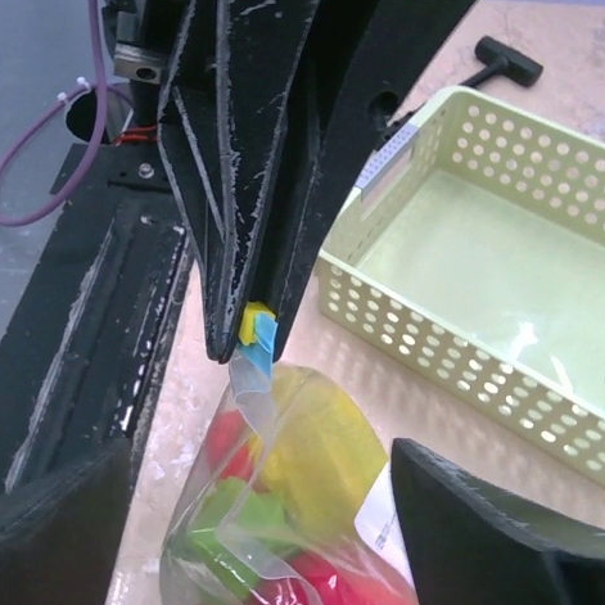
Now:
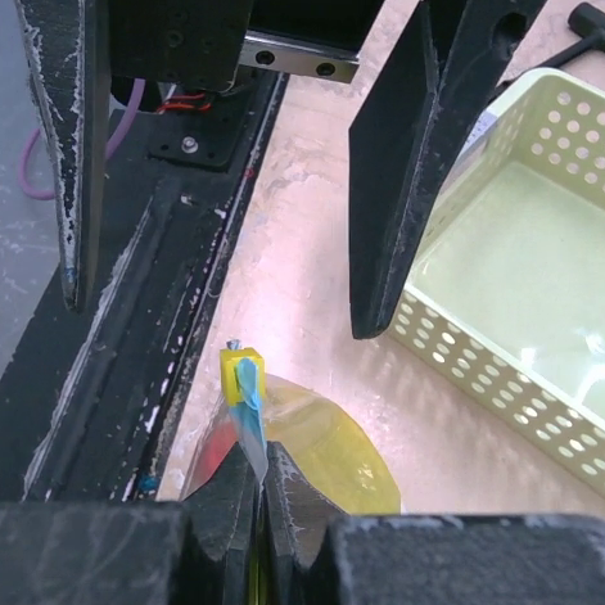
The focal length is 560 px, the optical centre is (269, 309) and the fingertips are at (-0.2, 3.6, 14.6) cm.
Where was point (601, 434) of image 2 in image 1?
[531, 383]
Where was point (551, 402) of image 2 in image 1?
[486, 361]
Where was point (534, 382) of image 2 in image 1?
[470, 343]
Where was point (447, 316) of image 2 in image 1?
[389, 293]
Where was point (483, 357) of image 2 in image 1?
[424, 329]
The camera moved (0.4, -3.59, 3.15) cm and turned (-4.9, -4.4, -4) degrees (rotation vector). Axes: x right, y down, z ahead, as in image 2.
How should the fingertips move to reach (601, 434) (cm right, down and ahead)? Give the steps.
Match in image 1: (531, 383)
Lens distortion: small
Corrected for the turn = (531, 383) rotated by (4.9, 4.4, 4) degrees = (578, 357)
Shift in y = 357 - 434 = -77 px
Pixels from centre = 357 - 309 = 48 px
Depth = (focal length · move down - pixels from centre · move ahead) / shift = (560 · (-3.59) - 48 · 3.15) / (-77) = (-2010.4 - 151.2) / (-77) = -2161.6 / (-77) = 28.1 cm
Right of the camera ≈ 16.9 cm
Down from the camera ≈ 6.3 cm
From the fingertips = (right, down, depth) - fingertips = (16.9, 6.3, 28.1) - (-0.2, 3.6, 14.6) = (17.1, 2.7, 13.5) cm
Would closing now pinch that exact spot? no
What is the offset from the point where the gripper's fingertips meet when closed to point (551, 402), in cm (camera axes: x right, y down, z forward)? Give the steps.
Match in image 1: (486, 361)
Lens distortion: small
Corrected for the turn = (486, 361) rotated by (4.9, 4.4, 4) degrees = (533, 331)
Shift in y = 331 - 402 = -71 px
Pixels from centre = 331 - 309 = 22 px
Depth = (focal length · move down - pixels from centre · move ahead) / shift = (560 · (-3.59) - 22 · 3.15) / (-71) = (-2010.4 - 69.3) / (-71) = -2079.7 / (-71) = 29.3 cm
Right of the camera = (x - centre x) · depth / focal length = (551 - 269) · 29.3 / 560 = 14.8 cm
Down from the camera = (y - centre y) · depth / focal length = (402 - 309) · 29.3 / 560 = 4.9 cm
From the fingertips = (right, down, depth) - fingertips = (14.8, 4.9, 29.3) - (-0.2, 3.6, 14.6) = (15.0, 1.3, 14.7) cm
Would closing now pinch that exact spot? no
